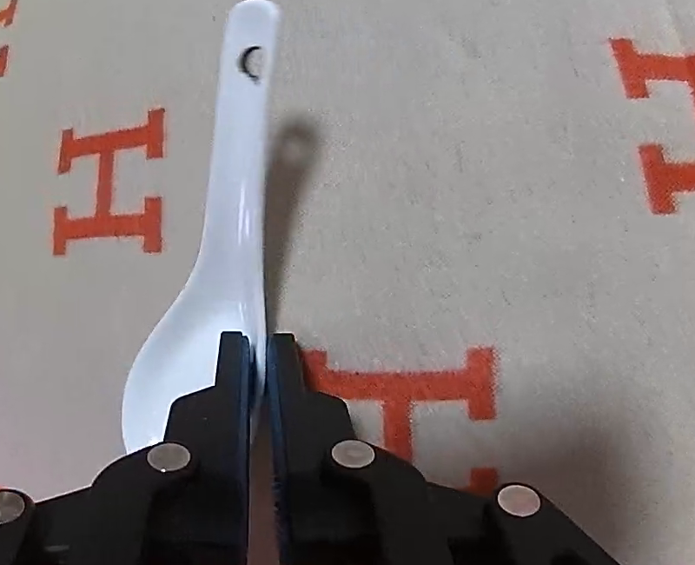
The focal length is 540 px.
Query: Guess how far the cloth near (533,148) is from the lens.
Result: From the viewpoint of this photo, the cloth near (533,148) is 11.7 cm away.
Query: Straight-line distance, the spot at pixel (440,411) to the cloth near (533,148)?
Result: In the real scene, the spot at pixel (440,411) and the cloth near (533,148) are separated by 6.3 cm, point to point.
Query: camera to the spot at pixel (314,488) distance pls
Result: Relative to the camera, the spot at pixel (314,488) sits at a depth of 7.9 cm.
Query: quick q: the spot at pixel (128,311) farther from cam than the spot at pixel (464,63)?
Result: yep
Query: How far is the spot at pixel (316,105) from me, looking through this camera?
Result: The spot at pixel (316,105) has a depth from the camera of 13.4 cm.
